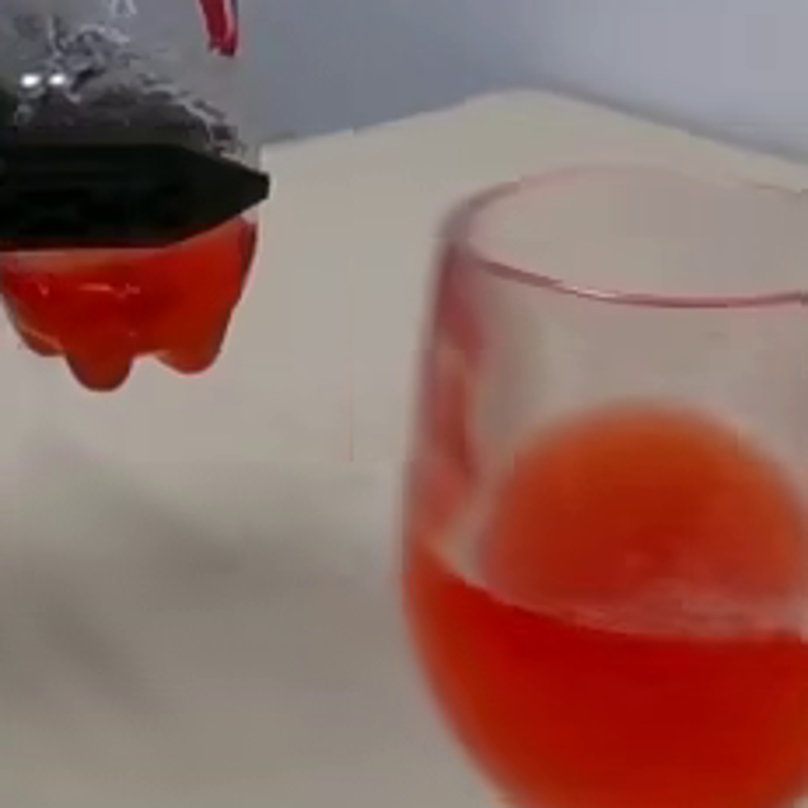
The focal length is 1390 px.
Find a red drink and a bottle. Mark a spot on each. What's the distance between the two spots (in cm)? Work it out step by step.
Red drink: at (106, 313), depth: about 33.0 cm
Bottle: at (113, 22), depth: about 30.8 cm
Offset across the image: about 6.5 cm
Depth offset = 33.0 - 30.8 = 2.2 cm
Straight-line distance = sqrt(offset across the image^2 + depth offset^2) = sqrt(6.5^2 + 2.2^2) = 6.9 cm
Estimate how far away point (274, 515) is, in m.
0.450
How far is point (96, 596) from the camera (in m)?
0.414
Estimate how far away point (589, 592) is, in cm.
16.8
